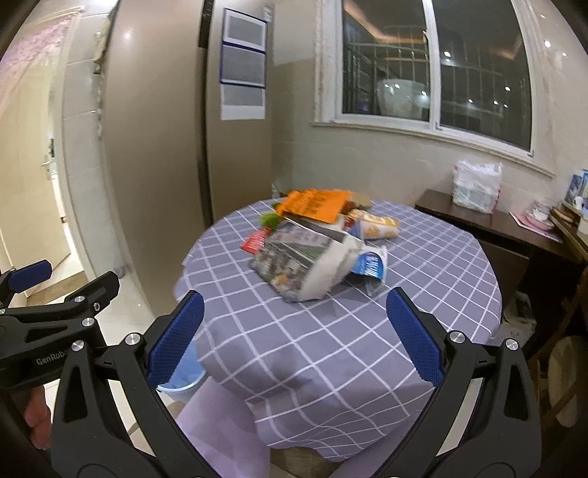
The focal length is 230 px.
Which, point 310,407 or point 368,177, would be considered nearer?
point 310,407

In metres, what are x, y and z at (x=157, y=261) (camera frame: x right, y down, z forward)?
(-0.633, 0.160, 0.897)

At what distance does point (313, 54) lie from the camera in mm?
1264

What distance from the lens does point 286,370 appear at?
17.3cm

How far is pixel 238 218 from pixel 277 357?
1.130 ft

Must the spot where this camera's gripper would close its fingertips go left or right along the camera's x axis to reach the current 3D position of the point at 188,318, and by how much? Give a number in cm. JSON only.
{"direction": "left", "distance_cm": 5.0}

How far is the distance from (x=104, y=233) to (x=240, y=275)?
1552 millimetres

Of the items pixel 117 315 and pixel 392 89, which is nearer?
pixel 117 315

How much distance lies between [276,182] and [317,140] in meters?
0.53

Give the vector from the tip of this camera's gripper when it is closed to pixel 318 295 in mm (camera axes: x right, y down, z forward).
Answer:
(25, 42, 119)

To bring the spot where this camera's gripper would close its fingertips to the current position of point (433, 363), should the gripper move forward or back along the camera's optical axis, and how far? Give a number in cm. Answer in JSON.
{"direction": "back", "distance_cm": 7.1}

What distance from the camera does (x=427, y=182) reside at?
3.634 ft

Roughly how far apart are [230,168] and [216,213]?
0.769 ft

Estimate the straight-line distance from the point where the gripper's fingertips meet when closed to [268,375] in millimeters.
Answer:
111

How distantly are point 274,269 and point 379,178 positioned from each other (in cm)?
120.3

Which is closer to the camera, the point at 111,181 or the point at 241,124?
the point at 111,181

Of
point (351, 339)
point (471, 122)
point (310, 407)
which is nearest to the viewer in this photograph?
point (310, 407)

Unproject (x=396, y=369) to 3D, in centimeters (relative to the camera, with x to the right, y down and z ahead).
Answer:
(9.3, 13.2, 16.3)

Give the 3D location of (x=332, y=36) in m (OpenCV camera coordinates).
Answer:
(0.263, -1.351, 1.172)

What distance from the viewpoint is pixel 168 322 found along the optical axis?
7.6cm

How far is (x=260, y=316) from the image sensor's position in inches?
9.22

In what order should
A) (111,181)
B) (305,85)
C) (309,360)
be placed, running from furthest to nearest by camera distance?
(305,85) → (111,181) → (309,360)

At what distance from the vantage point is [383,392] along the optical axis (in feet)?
0.48

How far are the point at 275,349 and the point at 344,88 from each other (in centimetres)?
166.7

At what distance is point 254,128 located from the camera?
44.08 inches

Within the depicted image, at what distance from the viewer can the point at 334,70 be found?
4.262ft

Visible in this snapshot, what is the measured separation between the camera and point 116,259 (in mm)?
1289
